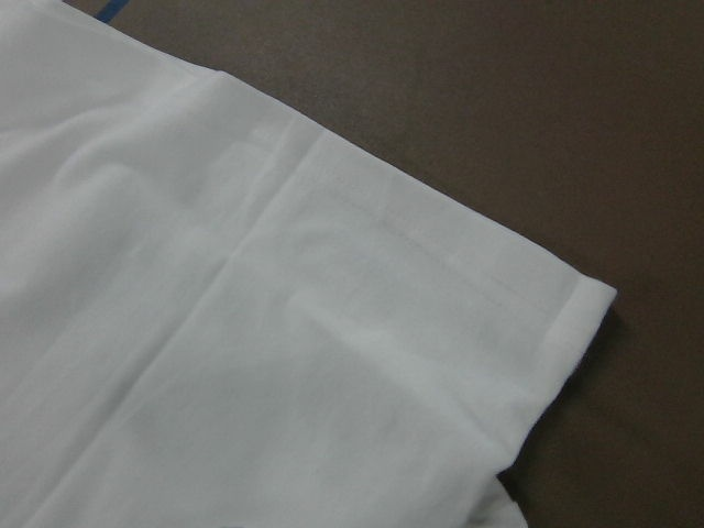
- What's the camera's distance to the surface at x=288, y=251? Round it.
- Roughly 20 cm.
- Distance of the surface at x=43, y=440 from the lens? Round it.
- Roughly 20 cm.
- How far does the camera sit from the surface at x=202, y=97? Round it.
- Roughly 22 cm.
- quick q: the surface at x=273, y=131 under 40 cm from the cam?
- Yes.
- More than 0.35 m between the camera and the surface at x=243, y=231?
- No.
